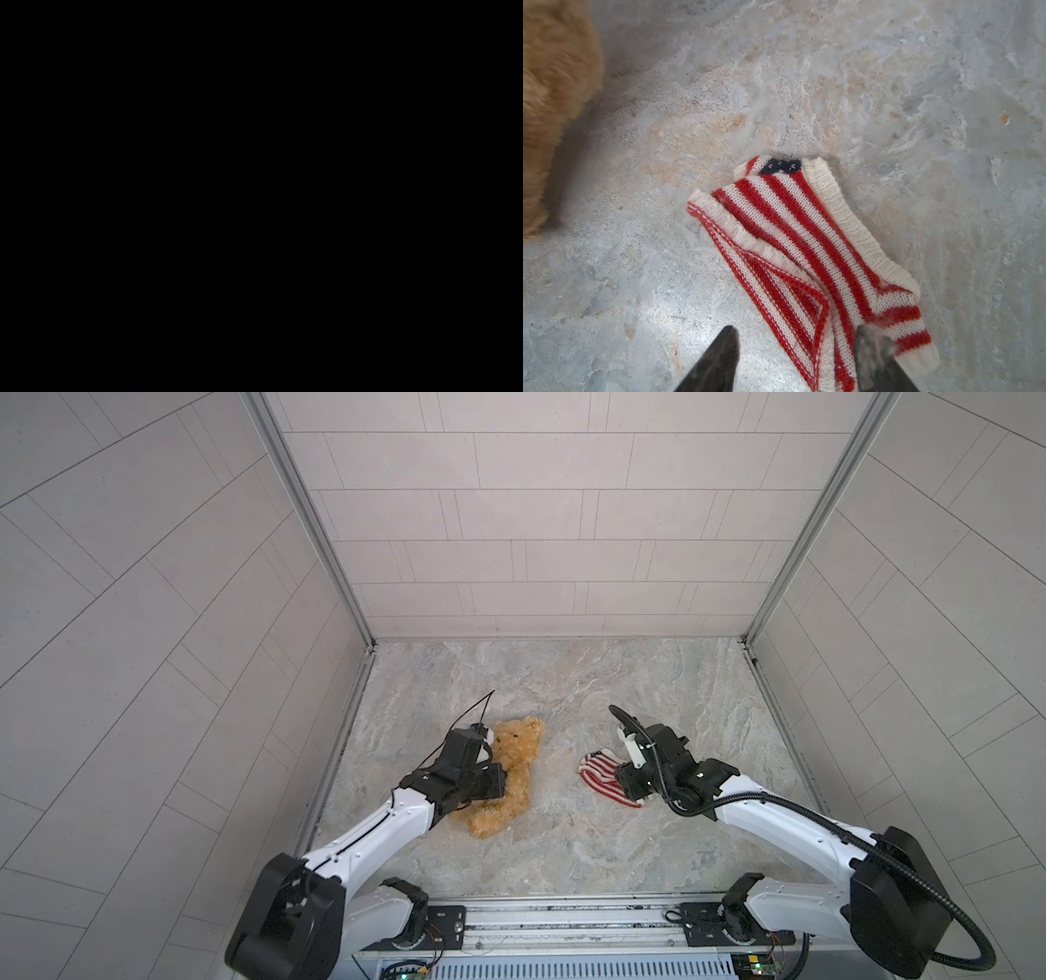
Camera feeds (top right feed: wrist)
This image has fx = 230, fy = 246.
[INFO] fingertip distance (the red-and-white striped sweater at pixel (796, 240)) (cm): 9.2
